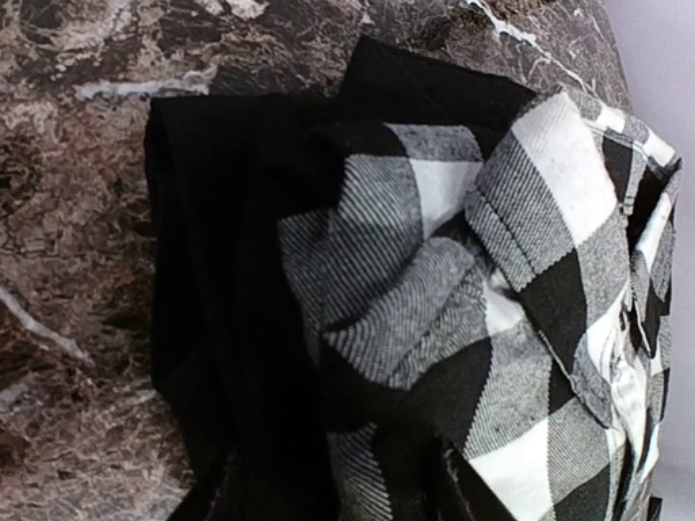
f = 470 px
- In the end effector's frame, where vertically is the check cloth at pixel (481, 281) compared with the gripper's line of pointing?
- up: 32 millimetres
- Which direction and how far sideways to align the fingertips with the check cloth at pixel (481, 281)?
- right: 33 millimetres
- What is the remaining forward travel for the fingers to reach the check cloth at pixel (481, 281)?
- 24 millimetres
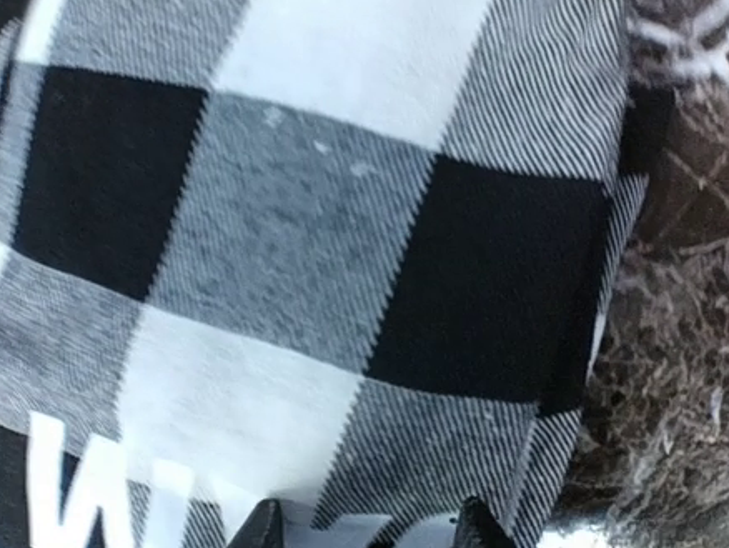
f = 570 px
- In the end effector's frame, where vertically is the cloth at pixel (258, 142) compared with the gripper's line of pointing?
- up: 62 millimetres
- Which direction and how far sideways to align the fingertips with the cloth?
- left: 18 millimetres
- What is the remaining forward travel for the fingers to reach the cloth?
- 25 millimetres
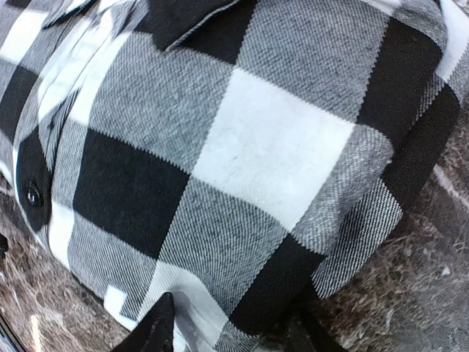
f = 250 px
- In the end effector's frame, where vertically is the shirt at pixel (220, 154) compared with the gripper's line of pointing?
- up: 63 millimetres
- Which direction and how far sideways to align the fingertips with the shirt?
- left: 2 millimetres
